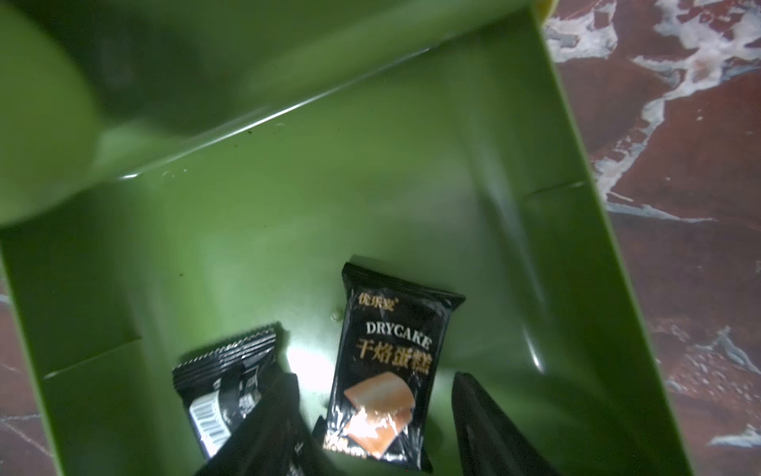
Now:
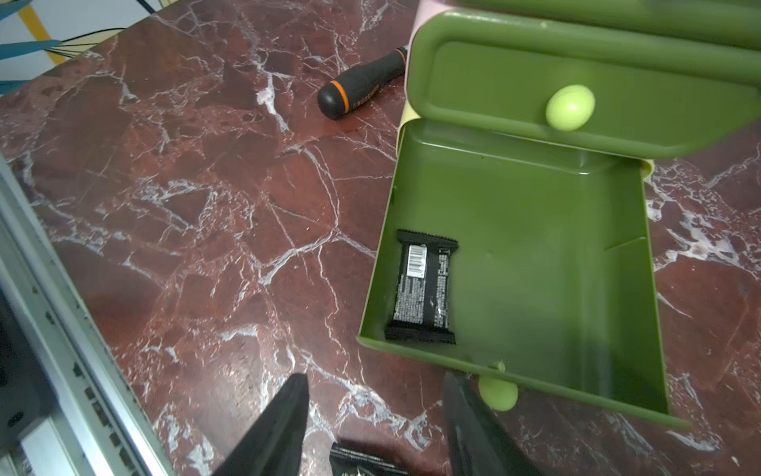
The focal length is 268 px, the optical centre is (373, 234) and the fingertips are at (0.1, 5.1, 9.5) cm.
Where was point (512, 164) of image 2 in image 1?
[308, 109]
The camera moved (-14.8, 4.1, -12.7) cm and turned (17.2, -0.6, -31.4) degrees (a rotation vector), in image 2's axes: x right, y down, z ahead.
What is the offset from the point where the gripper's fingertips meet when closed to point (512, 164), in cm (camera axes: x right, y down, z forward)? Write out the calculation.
Same point in image 1: (308, 109)
Lens distortion: small
With the camera's turn undone = (308, 109) rotated by (-17.2, 0.6, 31.4) degrees = (364, 181)
Shift in x = 364 - 512 = -148 px
Pixels from centre = 364 - 373 = -9 px
Depth = (focal length · move right - pixels from centre · move ahead) / shift = (268 · (-14.8) - (-9) · (-12.7)) / (-148) = (-3966.4 - 114.3) / (-148) = -4080.7 / (-148) = 27.6 cm
Right of the camera ≈ 14.3 cm
Down from the camera ≈ -6.7 cm
From the fingertips = (right, down, depth) - fingertips = (14.3, -6.7, 27.6) - (0.1, 5.1, 9.5) = (14.2, -11.8, 18.1) cm
Is that point where the fingertips would close? no
